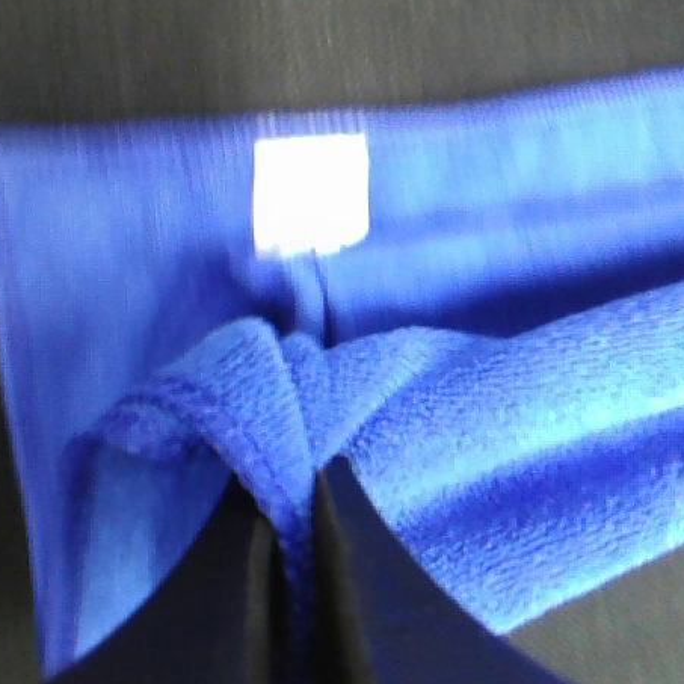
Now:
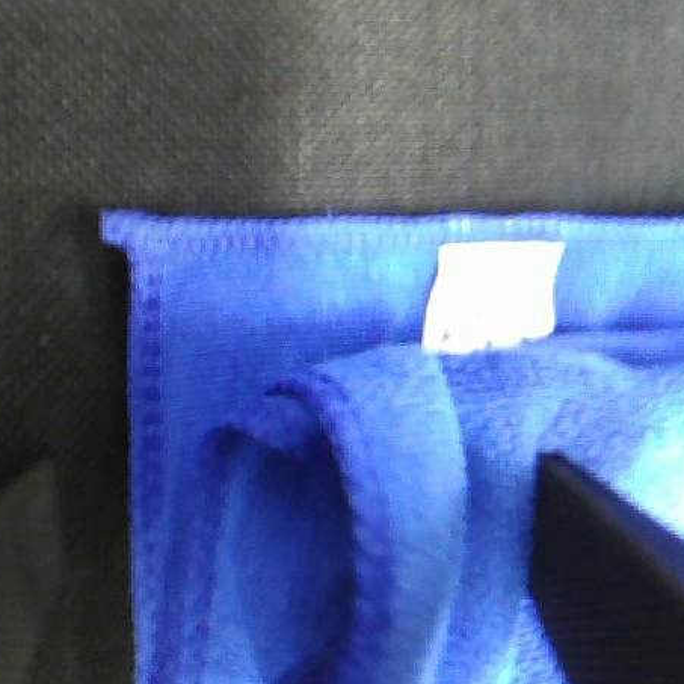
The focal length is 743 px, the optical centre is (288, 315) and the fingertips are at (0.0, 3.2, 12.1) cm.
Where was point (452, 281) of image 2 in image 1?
[271, 180]
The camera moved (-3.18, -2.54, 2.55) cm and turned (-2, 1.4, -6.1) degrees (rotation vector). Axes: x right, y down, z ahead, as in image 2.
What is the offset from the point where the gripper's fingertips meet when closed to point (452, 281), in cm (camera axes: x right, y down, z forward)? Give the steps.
In image 1: (271, 180)
Lens distortion: small
With the camera's turn undone = (271, 180) rotated by (2, -1.4, 6.1) degrees = (269, 151)
Parallax in x = 269 - 452 = -183 px
Pixels from centre = 269 - 288 = -19 px
Depth = (focal length * move right - pixels from centre * move ahead) / parallax = (743 * (-3.18) - (-19) * 2.55) / (-183) = (-2362.74 - (-48.45)) / (-183) = -2314.29 / (-183) = 12.6 cm
Right of the camera = (x - centre x) * depth / focal length = (452 - 288) * 12.6 / 743 = 2.8 cm
Down from the camera = (y - centre y) * depth / focal length = (281 - 315) * 12.6 / 743 = -0.6 cm
Offset = (right, down, depth) - fingertips = (2.8, -0.6, 12.6) - (0.0, 3.2, 12.1) = (2.8, -3.8, 0.5) cm
If I closed now, would that point be between the fingertips? no
